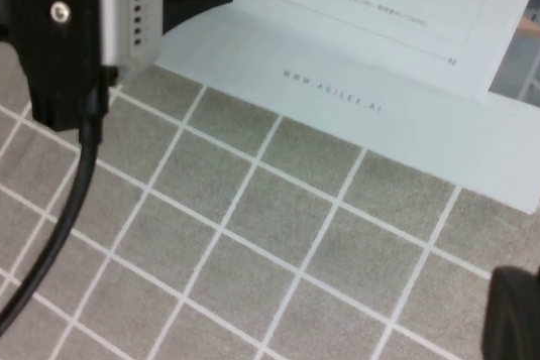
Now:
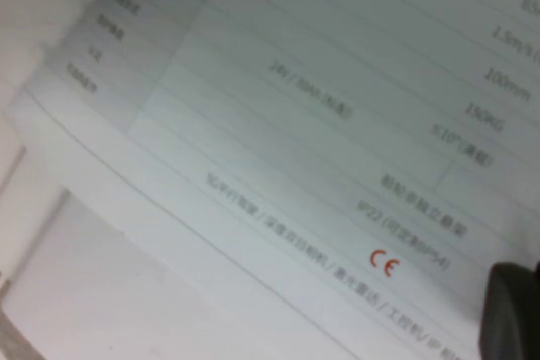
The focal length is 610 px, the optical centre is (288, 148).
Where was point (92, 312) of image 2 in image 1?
[195, 46]
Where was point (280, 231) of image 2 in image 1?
out of view
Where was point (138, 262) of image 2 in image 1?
[218, 14]
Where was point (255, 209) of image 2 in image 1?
out of view
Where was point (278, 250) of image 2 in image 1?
out of view
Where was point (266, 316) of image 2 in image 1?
[288, 13]
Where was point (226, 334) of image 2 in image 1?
[269, 30]
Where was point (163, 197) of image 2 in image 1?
out of view
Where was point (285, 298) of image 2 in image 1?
[295, 3]
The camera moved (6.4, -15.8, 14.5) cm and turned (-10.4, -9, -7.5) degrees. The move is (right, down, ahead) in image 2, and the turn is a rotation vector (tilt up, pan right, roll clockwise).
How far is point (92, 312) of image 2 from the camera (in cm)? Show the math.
Same point in image 1: (195, 46)
Lens distortion: small
With the camera's turn undone = (195, 46) rotated by (10.4, 9, 7.5) degrees = (311, -77)
Disparity in y = -77 − 312 = -389 px
Pixels from centre = -77 − 148 = -225 px
Depth = (focal length × move down − pixels from centre × move ahead) / disparity = (610 × (-15.8) − (-225) × 14.5) / (-389) = (-9638 − (-3262.5)) / (-389) = -6375.5 / (-389) = 16.4 cm
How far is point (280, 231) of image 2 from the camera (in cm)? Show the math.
Same point in image 1: out of view, so can't triangulate
Depth ≈ 14.2 cm
